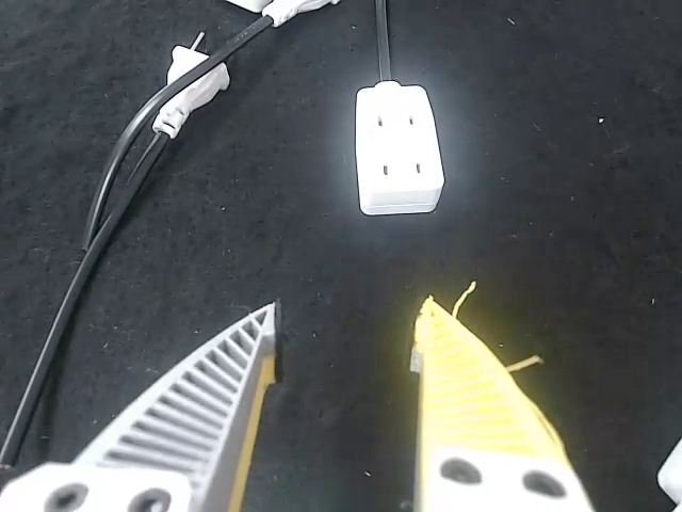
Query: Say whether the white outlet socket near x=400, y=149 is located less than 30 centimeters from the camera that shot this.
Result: yes
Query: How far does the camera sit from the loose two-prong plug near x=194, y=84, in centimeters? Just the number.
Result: 19.4
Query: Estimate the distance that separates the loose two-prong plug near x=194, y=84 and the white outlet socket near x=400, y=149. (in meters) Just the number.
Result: 0.087
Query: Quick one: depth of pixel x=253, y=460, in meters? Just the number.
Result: 0.156
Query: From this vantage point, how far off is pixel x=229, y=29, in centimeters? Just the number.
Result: 22.8
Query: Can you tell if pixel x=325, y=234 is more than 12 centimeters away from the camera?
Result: yes
